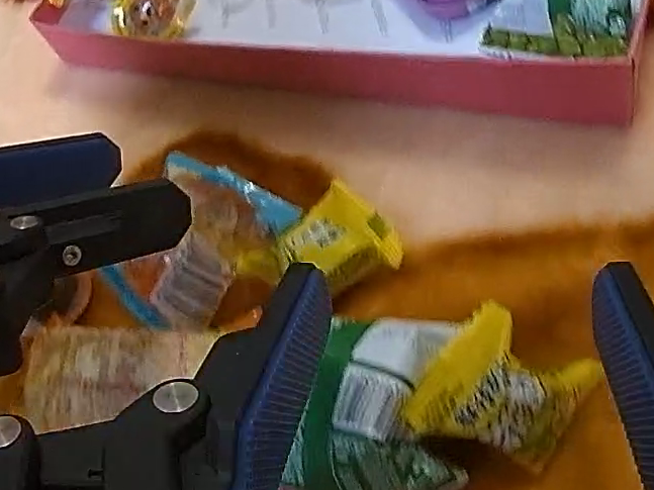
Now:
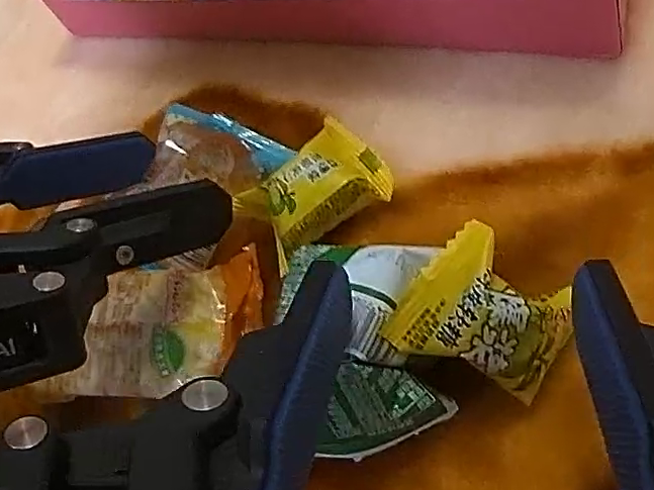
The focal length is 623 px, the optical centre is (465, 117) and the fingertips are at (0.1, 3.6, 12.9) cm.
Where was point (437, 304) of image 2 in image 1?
[455, 386]
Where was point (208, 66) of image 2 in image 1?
[206, 110]
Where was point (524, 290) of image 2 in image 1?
[537, 369]
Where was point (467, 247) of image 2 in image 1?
[485, 329]
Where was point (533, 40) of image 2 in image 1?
[543, 108]
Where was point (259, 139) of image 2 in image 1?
[262, 195]
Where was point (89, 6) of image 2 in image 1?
[83, 38]
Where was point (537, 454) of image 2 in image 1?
out of view
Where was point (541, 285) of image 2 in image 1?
[552, 361]
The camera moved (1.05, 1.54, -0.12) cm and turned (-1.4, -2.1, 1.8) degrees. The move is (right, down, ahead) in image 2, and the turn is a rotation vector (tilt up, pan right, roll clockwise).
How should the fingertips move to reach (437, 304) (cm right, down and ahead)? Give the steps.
In image 1: (455, 386)
Lens distortion: too large to triangulate
Depth by eye ≈ 12.9 cm
Right of the camera = (x - centre x) * depth / focal length = (437 - 465) * 12.9 / 623 = -0.6 cm
Down from the camera = (y - centre y) * depth / focal length = (304 - 117) * 12.9 / 623 = 3.9 cm
From the fingertips = (right, down, depth) - fingertips = (-0.6, 3.9, 12.9) - (0.1, 3.6, 12.9) = (-0.7, 0.3, 0.0) cm
Between the fingers? yes
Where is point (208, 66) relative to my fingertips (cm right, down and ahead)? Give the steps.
In image 1: (206, 110)
Lens distortion: too large to triangulate
Depth by eye ≈ 24.0 cm
Right of the camera ≈ -10.5 cm
Down from the camera ≈ -2.1 cm
From the fingertips = (right, down, depth) - fingertips = (-10.5, -2.1, 24.0) - (0.1, 3.6, 12.9) = (-10.6, -5.7, 11.1) cm
Between the fingers? no
